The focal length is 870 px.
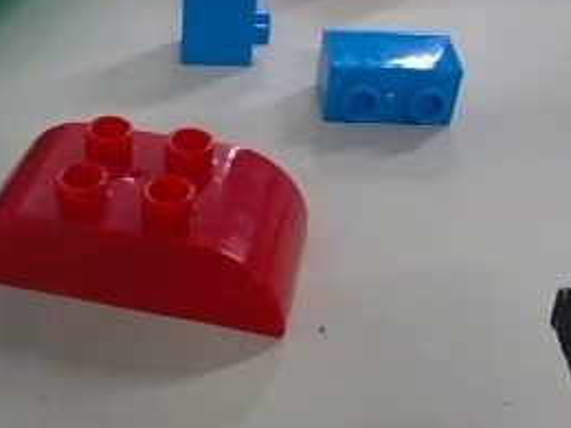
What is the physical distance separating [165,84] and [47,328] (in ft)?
0.290

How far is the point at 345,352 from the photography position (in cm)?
15.1

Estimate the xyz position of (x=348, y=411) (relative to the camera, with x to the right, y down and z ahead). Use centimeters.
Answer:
(1.0, 3.2, 14.1)

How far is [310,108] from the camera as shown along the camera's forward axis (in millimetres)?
214

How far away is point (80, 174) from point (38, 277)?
0.068ft

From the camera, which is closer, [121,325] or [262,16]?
[121,325]

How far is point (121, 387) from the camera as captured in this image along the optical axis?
14.0cm

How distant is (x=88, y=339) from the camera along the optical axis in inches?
5.84

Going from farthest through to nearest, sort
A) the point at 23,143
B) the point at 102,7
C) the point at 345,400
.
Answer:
the point at 102,7 → the point at 23,143 → the point at 345,400

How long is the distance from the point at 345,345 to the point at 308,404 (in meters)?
0.015

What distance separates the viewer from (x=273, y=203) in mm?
159

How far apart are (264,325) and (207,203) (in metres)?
0.024

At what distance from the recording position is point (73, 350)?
0.146 m

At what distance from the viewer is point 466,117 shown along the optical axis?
0.706 feet

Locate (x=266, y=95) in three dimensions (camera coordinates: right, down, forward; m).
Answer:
(-0.005, -0.029, 0.218)

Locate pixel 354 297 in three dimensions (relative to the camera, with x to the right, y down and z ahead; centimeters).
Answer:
(1.3, 1.6, 16.2)

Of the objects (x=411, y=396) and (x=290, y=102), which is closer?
(x=411, y=396)

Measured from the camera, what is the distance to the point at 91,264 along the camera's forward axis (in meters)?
0.149

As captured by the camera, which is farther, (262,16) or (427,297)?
(262,16)

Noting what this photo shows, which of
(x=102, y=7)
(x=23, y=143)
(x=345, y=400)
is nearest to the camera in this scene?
(x=345, y=400)

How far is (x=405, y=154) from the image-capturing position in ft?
0.658

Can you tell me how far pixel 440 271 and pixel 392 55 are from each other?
0.195ft
